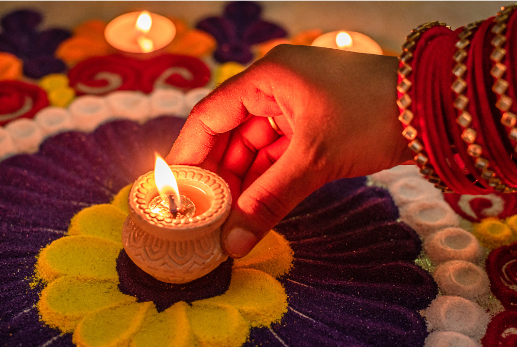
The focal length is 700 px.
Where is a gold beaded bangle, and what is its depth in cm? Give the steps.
Position in the image: (407, 101)
Edge pixels: (412, 30), (438, 188)
Size in the image = sqrt((438 - 412)^2 + (188 - 30)^2) = 160 px
Actual size: about 6.6 cm
Distance from the camera = focal length * actual size / size in the image = 700 * 6.6 / 160 = 28.9 cm
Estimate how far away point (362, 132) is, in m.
0.29
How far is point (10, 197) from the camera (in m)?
0.35
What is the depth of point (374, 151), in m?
0.30
